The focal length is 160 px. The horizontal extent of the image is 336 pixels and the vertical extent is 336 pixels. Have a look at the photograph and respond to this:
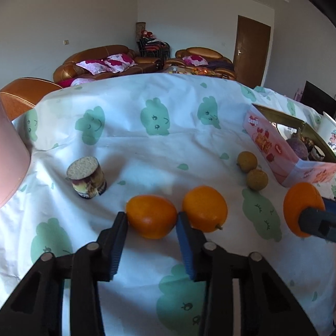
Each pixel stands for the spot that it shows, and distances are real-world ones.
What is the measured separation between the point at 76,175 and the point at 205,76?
0.273 meters

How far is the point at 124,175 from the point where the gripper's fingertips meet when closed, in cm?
5.8

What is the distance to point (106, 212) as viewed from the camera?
12.7cm

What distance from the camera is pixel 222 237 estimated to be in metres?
0.123

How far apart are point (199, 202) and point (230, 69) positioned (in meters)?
3.763

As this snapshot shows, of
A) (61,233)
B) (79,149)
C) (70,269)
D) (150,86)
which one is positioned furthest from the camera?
(150,86)

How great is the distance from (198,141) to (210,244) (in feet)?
0.521

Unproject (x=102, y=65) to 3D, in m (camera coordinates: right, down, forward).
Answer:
(-0.875, -1.481, 1.748)

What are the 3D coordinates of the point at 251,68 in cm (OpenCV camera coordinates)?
(231.4, -268.2, 317.4)

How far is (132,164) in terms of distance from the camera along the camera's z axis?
0.170 m

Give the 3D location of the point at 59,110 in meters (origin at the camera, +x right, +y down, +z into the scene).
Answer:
(-0.159, -0.090, 0.183)

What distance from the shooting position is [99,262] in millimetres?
62

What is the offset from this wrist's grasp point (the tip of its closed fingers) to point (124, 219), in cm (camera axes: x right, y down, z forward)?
(-1.6, -0.6, -2.4)

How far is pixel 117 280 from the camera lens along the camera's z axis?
88 mm

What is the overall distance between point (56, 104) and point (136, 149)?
14.9cm

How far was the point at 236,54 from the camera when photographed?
306.4cm

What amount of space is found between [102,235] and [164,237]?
0.172 feet

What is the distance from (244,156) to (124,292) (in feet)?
0.606

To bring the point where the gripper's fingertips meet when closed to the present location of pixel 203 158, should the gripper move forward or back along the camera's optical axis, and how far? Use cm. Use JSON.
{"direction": "forward", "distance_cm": 6.5}

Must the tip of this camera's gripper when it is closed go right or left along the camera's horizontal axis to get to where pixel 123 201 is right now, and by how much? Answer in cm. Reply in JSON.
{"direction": "left", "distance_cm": 2.7}

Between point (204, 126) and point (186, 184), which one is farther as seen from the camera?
point (204, 126)

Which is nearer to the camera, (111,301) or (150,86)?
(111,301)

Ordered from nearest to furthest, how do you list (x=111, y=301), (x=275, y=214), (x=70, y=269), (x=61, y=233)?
1. (x=70, y=269)
2. (x=111, y=301)
3. (x=61, y=233)
4. (x=275, y=214)

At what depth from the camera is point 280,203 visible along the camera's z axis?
0.498 ft

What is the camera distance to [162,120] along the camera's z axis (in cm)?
23.2

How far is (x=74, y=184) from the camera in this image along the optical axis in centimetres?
12.3

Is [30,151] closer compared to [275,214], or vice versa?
[275,214]
